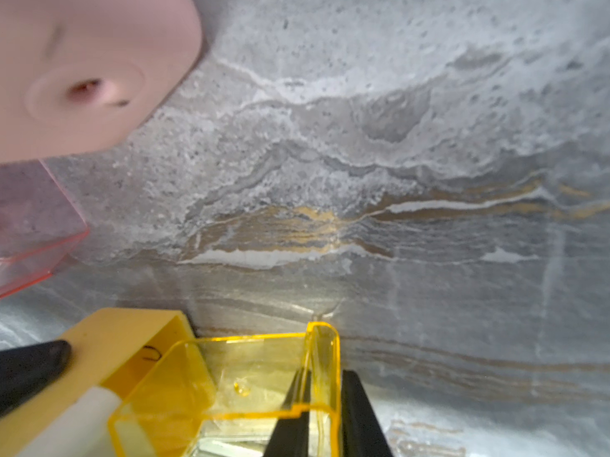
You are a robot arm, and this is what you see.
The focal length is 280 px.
point [26, 308] minus point [525, 270] depth - 9.9 cm
distance camera to point [256, 11] - 7.1 cm
point [487, 359] distance to camera - 8.0 cm
depth of point [356, 429] - 6.7 cm
